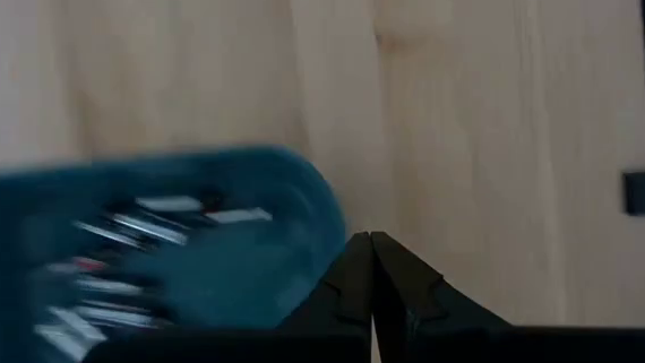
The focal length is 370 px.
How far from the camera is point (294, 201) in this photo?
0.211 meters

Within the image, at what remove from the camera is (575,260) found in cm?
21.1

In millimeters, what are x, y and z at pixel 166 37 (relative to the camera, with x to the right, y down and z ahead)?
(-92, -85, 218)

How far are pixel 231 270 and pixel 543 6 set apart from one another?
9.29 inches

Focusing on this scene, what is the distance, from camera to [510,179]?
211 millimetres

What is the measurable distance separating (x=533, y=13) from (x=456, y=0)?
4.4 cm

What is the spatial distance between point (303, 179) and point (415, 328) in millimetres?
157

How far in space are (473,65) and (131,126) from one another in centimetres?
20.4

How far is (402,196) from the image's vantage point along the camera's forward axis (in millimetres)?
214

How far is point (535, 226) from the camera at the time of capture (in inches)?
8.31

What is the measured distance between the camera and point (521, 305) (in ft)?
0.700

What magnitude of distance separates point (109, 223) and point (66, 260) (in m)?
0.035

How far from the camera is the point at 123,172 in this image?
215 millimetres

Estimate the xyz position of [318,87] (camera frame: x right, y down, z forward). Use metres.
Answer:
(-0.002, -0.055, 0.214)

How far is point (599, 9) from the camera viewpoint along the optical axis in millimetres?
205

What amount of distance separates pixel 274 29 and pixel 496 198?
163 millimetres

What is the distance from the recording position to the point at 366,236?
10.2 centimetres

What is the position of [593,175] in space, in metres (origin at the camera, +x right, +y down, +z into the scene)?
(0.158, -0.003, 0.208)
